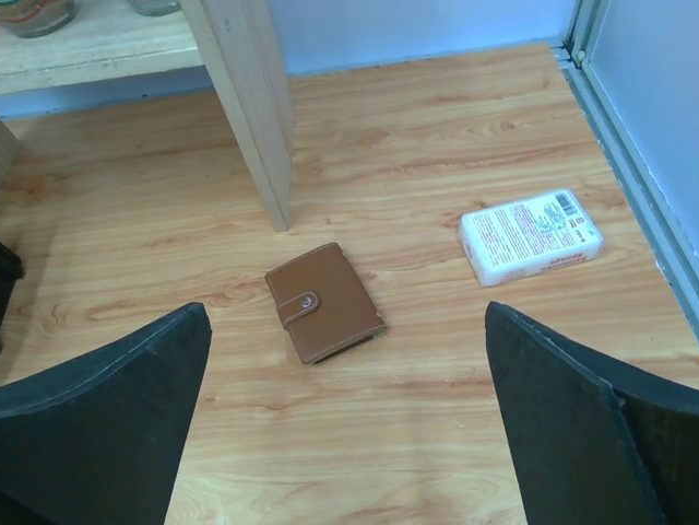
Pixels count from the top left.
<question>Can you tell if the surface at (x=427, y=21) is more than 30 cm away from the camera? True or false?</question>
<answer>True.</answer>
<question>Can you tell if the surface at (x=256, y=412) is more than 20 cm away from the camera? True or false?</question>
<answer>True.</answer>
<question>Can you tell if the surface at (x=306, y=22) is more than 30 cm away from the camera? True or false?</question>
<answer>True.</answer>
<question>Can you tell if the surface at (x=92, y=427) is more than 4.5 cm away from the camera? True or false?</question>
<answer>True.</answer>
